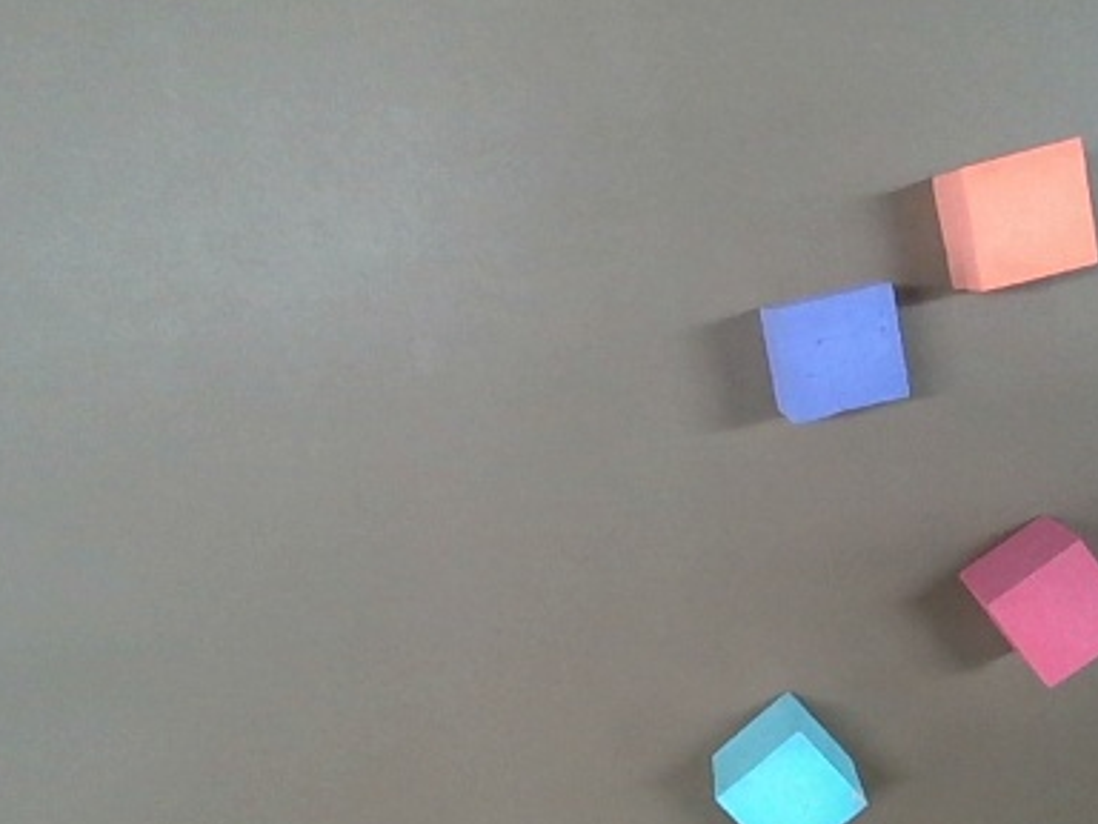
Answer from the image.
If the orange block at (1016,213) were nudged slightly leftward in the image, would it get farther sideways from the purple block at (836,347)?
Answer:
No.
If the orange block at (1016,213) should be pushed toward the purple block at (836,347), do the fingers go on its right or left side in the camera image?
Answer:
Right.
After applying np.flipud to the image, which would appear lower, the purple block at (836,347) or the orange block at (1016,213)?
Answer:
The orange block.
